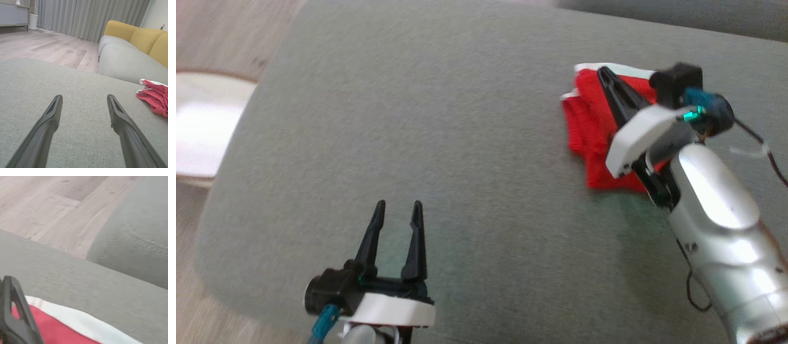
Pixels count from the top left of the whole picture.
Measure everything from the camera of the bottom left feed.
The distance from the camera to the spot at column 78, row 197 is 1.210 m.
The distance from the camera to the spot at column 39, row 281 is 0.269 m.
The distance from the camera to the spot at column 80, row 210 is 1.125 m.
The distance from the camera to the spot at column 100, row 299 is 0.264 m.
The distance from the camera to the spot at column 92, row 289 is 0.276 m.
The distance from the camera to the spot at column 83, row 202 is 1.175 m.
The camera sees the spot at column 49, row 204 at a depth of 1.148 m.
